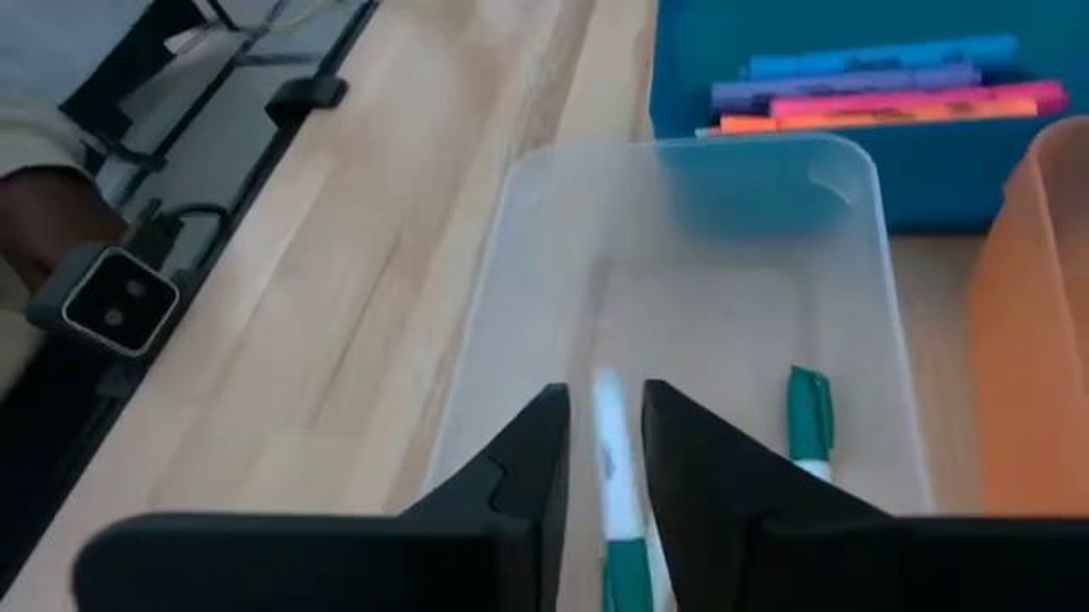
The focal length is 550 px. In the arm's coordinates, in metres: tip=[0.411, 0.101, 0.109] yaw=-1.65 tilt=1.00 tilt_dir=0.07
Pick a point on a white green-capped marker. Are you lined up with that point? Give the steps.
White green-capped marker: at (611, 432)
Spot straight below the gripper: (647, 531)
Gap right in the image: about -0.009 m
Gap up in the image: about 0.036 m
Image right, in the arm's axes = (cos(yaw), sin(yaw)) = (cos(-1.65), sin(-1.65)) = (-0.079, -0.997)
Image up, in the arm's axes = (-sin(yaw), cos(yaw)) = (0.997, -0.079)
Move = gap right * image right + gap up * image up = -0.009 * (-0.079, -0.997) + 0.036 * (0.997, -0.079) = (0.037, 0.006) m
New position = tip + move = (0.411, 0.101) + (0.037, 0.006) = (0.448, 0.107) m
Distance to move = sqrt(0.037^2 + 0.006^2) = 0.037 m
Lined up (within 0.02 m)? 0.037 >= 0.02, so no
